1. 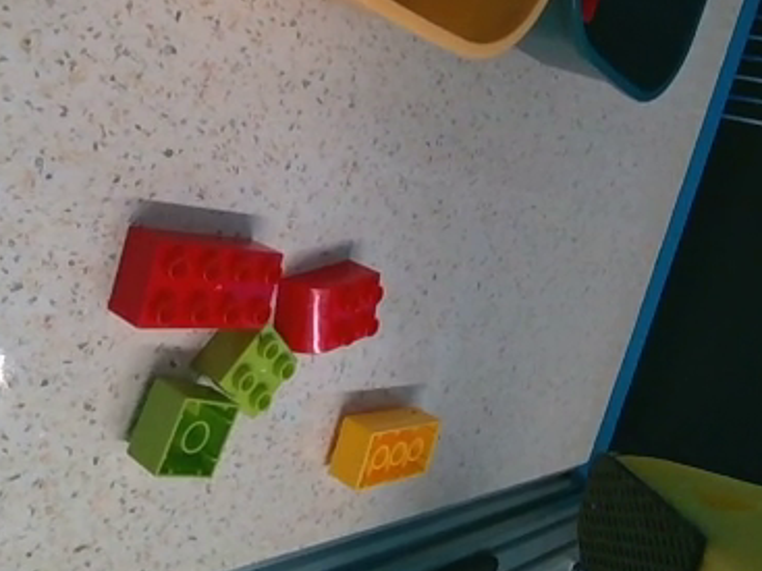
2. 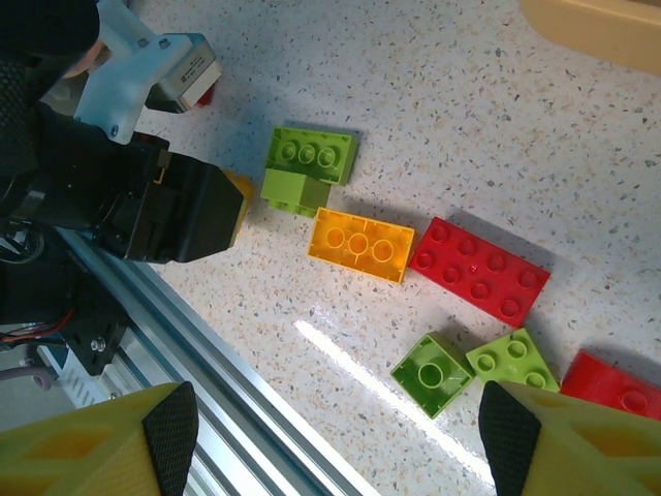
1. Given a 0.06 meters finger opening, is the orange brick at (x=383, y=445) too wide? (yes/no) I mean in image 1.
no
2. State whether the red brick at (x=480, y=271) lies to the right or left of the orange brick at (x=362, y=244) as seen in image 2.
right
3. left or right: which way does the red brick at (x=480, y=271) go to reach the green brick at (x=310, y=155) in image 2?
left
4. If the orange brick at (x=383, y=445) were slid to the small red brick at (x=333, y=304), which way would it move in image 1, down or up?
up
